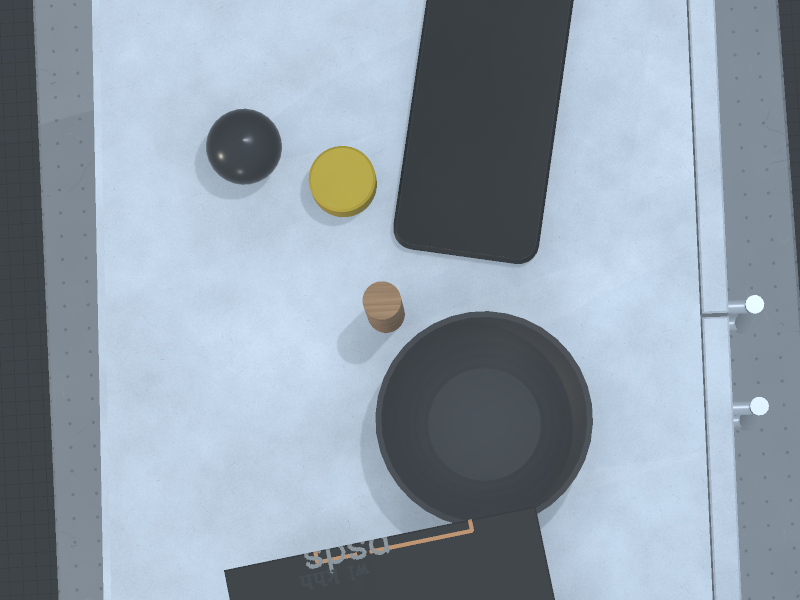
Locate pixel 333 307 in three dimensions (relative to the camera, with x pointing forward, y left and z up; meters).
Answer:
(1.717, 0.035, -0.004)

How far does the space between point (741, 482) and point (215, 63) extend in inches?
24.74

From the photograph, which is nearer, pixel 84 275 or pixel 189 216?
pixel 189 216

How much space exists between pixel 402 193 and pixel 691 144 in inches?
6.09

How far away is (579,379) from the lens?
1.673 m

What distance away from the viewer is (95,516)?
2221mm

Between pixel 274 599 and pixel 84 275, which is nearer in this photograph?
pixel 274 599

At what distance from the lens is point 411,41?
1733 millimetres

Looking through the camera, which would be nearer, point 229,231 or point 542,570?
point 542,570

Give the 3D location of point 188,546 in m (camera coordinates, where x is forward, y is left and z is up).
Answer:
(1.703, 0.110, -0.129)

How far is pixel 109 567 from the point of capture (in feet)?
5.589

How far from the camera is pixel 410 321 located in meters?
1.714

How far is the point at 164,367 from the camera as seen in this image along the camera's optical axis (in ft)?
5.629

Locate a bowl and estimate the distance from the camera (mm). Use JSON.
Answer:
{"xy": [483, 417], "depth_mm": 1703}

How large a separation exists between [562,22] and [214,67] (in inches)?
7.33

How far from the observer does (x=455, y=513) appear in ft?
5.486

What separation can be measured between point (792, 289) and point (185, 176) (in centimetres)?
62.9

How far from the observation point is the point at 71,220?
88.49 inches
